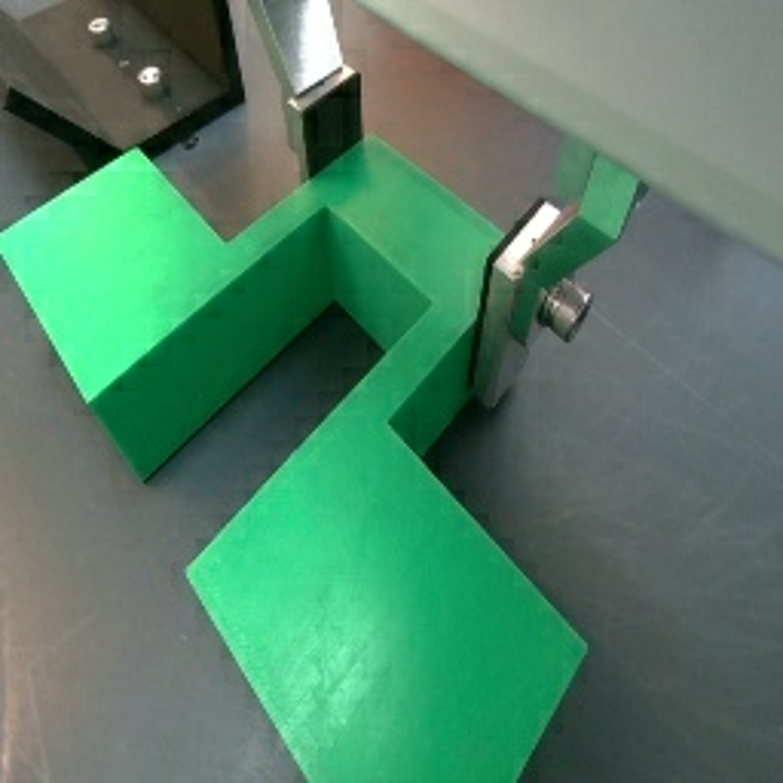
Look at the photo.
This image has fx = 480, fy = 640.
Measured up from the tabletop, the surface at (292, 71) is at 4.1 cm.
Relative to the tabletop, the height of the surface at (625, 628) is 0.0 cm.
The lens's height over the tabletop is 11.8 cm.
